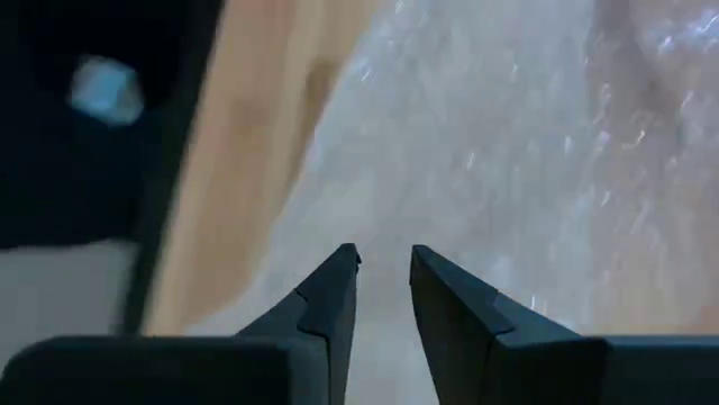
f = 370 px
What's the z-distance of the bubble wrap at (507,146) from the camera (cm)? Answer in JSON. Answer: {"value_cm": 16.7}
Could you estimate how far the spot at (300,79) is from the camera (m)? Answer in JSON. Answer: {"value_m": 0.184}
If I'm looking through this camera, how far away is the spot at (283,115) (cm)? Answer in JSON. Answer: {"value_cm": 18.3}
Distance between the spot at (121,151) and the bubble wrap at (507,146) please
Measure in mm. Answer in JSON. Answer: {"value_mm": 199}
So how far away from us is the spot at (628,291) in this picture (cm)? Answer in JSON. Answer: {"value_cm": 15.6}
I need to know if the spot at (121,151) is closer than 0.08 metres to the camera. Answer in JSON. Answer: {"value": false}
